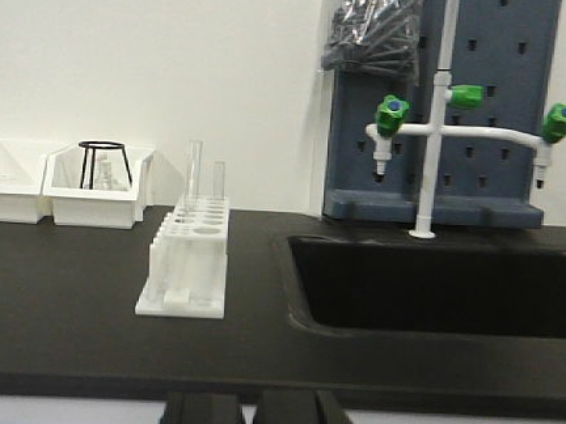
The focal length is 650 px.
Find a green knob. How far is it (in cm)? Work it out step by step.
Position in the image: (562, 118)
Opposite edges: (555, 142), (565, 105)
Size in the image = sqrt((565 - 555)^2 + (142 - 105)^2) = 38 px
Actual size: about 5.2 cm
Distance from the camera = focal length * actual size / size in the image = 650 * 5.2 / 38 = 88.9 cm
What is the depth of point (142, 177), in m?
1.126
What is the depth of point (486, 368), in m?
0.649
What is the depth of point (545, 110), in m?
1.267
